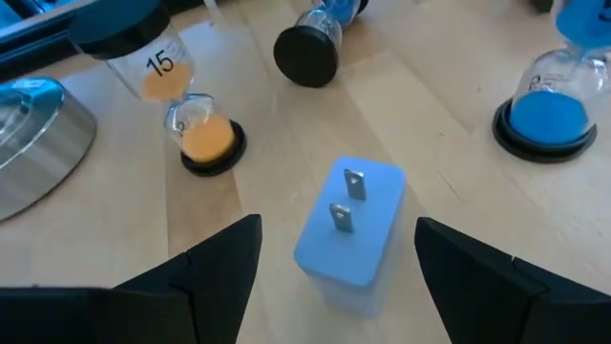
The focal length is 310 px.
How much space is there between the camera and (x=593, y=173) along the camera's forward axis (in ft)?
0.49

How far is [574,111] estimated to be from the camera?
0.472ft

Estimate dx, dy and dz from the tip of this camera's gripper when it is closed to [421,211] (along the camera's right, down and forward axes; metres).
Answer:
(0.048, 0.000, 0.050)

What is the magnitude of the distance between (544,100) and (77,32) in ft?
0.71

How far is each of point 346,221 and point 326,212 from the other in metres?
0.01

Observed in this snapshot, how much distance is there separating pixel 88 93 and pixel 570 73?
1.228 ft

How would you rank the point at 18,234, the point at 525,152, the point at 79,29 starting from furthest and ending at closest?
1. the point at 18,234
2. the point at 525,152
3. the point at 79,29

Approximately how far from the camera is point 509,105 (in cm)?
17.4

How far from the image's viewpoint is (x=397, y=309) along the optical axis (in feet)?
0.45

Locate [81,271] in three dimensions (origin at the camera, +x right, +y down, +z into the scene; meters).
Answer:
(-0.136, 0.058, 0.183)

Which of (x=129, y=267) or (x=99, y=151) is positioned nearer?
(x=129, y=267)

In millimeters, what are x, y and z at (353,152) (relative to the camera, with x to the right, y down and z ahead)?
(28, -14, 190)

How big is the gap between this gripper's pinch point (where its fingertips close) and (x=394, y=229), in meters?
0.02

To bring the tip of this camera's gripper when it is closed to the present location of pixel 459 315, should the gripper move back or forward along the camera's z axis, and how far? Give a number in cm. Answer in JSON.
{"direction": "back", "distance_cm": 3.0}

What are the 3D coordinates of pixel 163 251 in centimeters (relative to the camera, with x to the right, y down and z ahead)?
(-8.4, 4.5, 17.9)

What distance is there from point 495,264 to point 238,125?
18.1 cm

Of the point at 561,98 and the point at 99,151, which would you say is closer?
the point at 561,98

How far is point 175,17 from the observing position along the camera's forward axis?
35.8cm

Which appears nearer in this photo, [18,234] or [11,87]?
[18,234]

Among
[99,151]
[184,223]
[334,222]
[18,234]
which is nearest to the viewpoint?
[334,222]

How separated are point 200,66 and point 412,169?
0.711 ft

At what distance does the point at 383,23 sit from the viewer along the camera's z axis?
0.26 m

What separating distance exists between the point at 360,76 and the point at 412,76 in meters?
0.04

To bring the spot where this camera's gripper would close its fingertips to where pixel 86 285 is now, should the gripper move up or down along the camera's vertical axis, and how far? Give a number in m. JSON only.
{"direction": "down", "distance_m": 0.045}

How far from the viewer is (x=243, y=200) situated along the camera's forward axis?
188 mm

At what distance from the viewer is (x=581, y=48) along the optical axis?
12.0 cm

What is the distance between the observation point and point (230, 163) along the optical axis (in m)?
0.20
